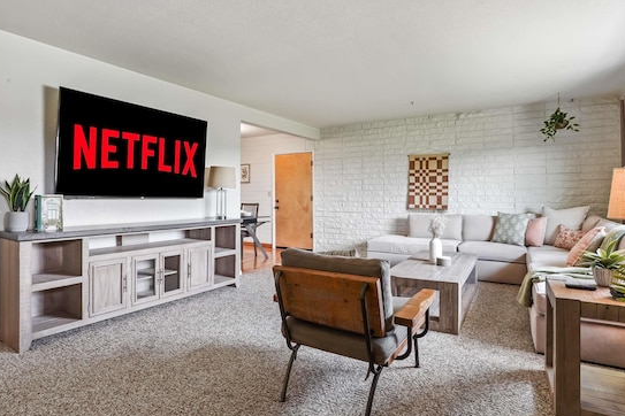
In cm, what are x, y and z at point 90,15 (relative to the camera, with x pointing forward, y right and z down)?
(235, -147, -128)

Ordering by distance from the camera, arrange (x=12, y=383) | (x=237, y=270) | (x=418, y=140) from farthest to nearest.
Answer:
(x=418, y=140) > (x=237, y=270) > (x=12, y=383)

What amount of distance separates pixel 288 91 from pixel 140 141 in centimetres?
171

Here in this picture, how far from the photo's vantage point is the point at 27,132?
2.70 meters

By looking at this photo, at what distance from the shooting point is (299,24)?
2518 mm

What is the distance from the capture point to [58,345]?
248cm

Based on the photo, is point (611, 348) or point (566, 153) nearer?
point (611, 348)

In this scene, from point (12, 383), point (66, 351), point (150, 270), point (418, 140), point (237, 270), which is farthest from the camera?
point (418, 140)

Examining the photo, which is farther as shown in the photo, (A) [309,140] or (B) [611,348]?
(A) [309,140]

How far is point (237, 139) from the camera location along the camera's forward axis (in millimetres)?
4640

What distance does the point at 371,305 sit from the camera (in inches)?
62.0

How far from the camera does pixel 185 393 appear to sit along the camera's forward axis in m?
1.91

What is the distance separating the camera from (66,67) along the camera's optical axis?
2917 mm

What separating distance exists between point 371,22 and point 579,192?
12.9ft

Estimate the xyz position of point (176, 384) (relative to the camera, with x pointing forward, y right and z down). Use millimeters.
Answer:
(2001, -760, 986)

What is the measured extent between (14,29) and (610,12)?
4.07m

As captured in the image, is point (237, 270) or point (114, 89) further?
point (237, 270)

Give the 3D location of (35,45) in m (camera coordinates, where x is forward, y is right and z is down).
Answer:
(2.72, -2.15, -1.26)

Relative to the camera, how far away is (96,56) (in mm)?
3042

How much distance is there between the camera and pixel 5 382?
6.48 feet

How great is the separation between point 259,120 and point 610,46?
3713 millimetres

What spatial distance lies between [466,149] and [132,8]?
15.2 feet

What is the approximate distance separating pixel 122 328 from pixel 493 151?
5.04 m
